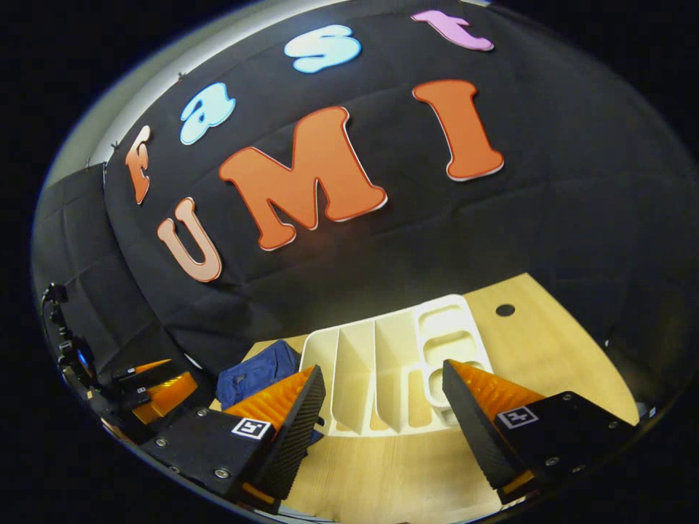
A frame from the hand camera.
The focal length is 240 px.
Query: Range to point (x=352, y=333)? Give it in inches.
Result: Approximately 19.3 inches.
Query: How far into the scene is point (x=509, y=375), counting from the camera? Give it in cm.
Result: Approximately 34.9 centimeters.
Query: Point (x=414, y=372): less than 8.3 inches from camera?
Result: No.
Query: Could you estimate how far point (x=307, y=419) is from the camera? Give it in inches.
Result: Approximately 3.8 inches.
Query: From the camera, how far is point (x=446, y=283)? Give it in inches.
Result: Approximately 25.4 inches.
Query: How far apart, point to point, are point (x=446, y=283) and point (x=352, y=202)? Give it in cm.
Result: Approximately 37.8 centimeters.
